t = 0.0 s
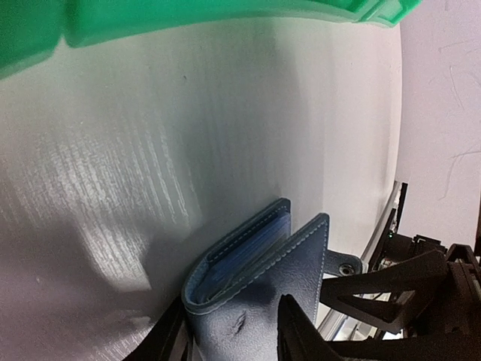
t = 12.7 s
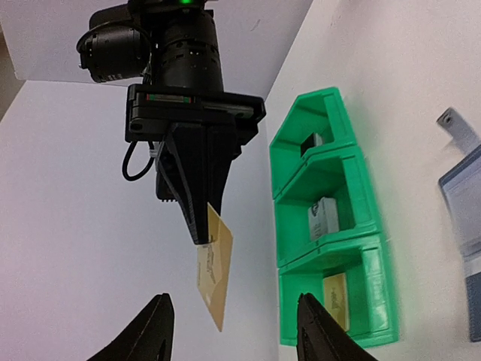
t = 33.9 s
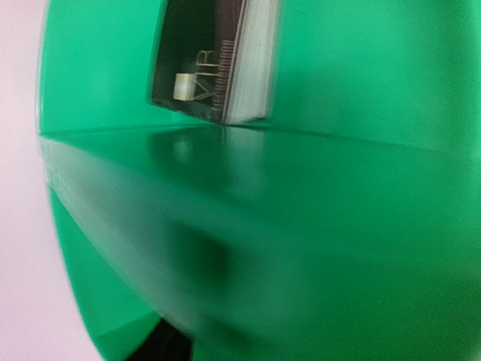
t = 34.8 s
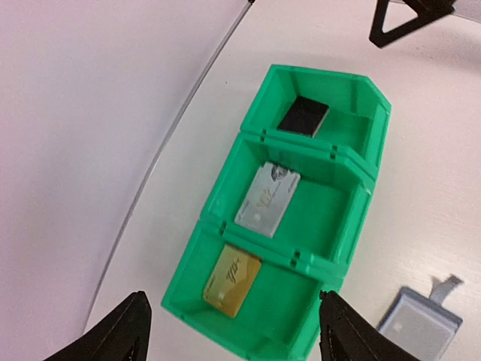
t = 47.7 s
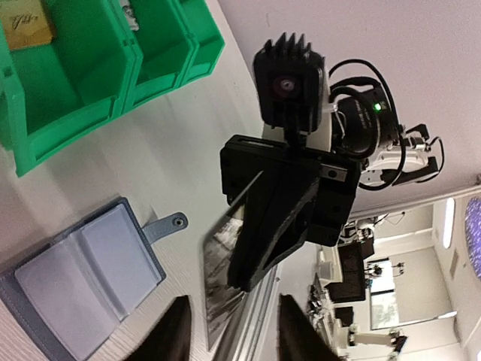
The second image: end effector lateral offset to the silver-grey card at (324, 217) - 0.14 meters to the right
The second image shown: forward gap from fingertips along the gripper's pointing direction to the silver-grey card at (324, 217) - 0.25 meters
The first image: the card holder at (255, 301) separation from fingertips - 0.01 meters
